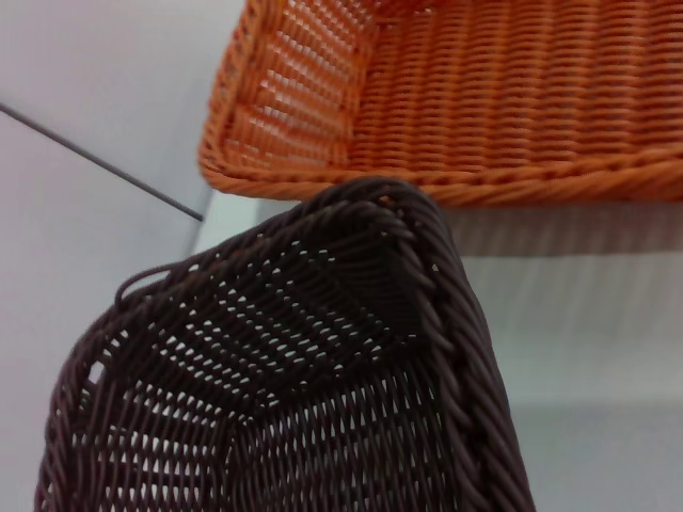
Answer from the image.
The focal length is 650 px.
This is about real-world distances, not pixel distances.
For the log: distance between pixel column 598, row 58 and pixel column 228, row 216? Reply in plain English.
I'd say 0.255 meters.
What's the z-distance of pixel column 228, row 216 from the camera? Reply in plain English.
Depth: 0.461 meters.
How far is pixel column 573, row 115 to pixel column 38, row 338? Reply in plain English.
Just about 0.321 meters.
